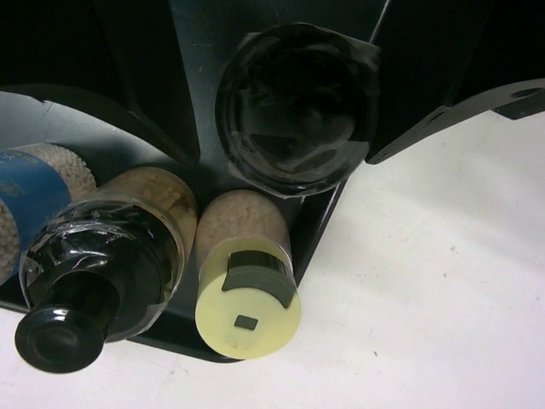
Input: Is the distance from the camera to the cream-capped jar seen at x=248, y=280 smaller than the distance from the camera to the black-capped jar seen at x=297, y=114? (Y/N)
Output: N
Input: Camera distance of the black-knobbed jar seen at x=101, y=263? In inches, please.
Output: around 4.9 inches
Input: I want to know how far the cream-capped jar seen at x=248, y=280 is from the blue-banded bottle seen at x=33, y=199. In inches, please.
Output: around 4.2 inches
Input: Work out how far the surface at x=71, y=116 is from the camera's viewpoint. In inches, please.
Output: around 8.4 inches
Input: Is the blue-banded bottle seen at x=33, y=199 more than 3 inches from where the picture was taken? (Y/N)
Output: Y
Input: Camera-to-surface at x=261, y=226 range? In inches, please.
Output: around 7.6 inches
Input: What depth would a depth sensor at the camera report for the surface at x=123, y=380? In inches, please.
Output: around 10.6 inches
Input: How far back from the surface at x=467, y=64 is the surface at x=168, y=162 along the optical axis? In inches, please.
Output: around 6.2 inches
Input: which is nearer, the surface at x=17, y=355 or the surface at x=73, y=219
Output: the surface at x=73, y=219
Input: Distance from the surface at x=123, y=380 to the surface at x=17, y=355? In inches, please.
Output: around 3.2 inches
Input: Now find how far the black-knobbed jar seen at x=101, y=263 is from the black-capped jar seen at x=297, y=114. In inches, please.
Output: around 3.6 inches
